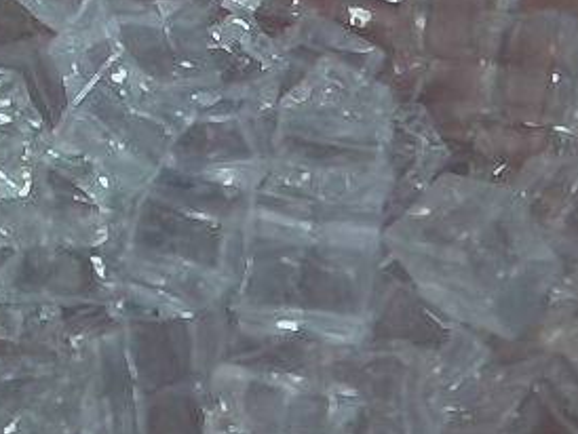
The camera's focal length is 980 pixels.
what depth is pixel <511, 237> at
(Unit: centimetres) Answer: 19.5
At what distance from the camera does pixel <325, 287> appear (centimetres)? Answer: 17.9
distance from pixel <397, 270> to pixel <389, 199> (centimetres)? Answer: 1.6
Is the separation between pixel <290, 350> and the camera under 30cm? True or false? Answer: True
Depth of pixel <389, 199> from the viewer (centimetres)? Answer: 19.9
